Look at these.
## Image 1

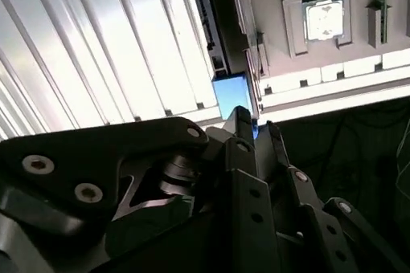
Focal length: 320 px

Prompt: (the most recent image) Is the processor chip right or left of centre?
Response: right

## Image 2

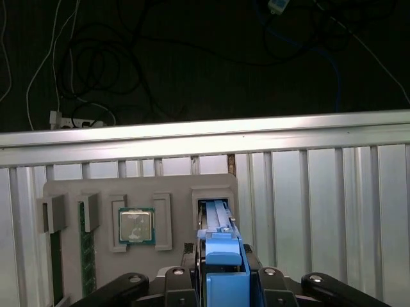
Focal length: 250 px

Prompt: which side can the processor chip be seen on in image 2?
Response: left

